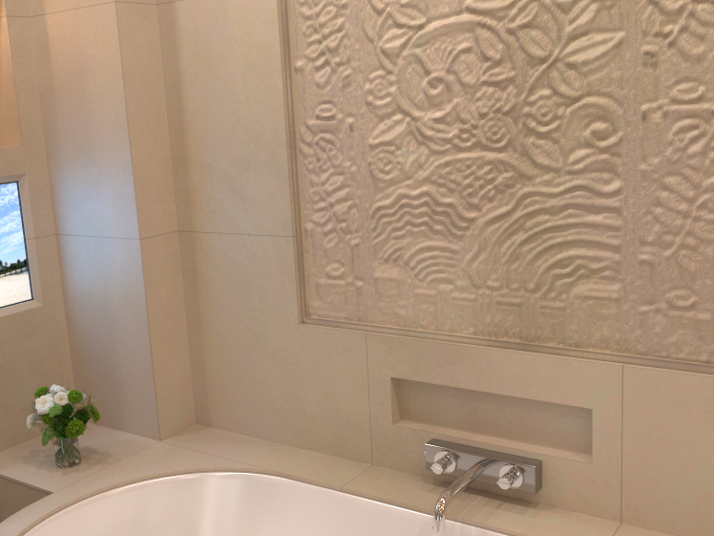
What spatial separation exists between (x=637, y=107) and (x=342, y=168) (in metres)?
0.73

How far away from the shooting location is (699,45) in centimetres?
165

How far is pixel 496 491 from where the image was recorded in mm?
2046

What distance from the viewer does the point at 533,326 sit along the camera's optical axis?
1942mm

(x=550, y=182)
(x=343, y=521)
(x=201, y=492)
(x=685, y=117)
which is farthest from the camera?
(x=201, y=492)

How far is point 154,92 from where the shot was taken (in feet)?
7.71

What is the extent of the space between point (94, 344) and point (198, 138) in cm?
72

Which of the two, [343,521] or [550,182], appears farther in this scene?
[343,521]

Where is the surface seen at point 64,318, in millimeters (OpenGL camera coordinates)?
(-911, -158, -2588)

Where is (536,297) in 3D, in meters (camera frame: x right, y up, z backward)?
(0.40, -0.07, -1.93)

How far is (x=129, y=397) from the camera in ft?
8.19

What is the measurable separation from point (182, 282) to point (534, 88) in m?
1.19

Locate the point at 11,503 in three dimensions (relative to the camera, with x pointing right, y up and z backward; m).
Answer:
(-0.94, -0.65, -2.26)

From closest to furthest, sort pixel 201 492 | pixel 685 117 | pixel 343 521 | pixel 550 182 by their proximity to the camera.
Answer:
pixel 685 117 → pixel 550 182 → pixel 343 521 → pixel 201 492

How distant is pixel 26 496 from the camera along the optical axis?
7.28ft

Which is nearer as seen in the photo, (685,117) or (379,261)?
(685,117)

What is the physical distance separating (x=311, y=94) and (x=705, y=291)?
1034 millimetres

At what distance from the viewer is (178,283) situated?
248cm

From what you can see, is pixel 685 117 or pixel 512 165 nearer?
pixel 685 117

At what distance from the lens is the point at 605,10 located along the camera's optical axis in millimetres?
1730

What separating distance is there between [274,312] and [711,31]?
126 cm

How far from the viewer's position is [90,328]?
2.53 m

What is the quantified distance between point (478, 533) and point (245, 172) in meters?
1.09
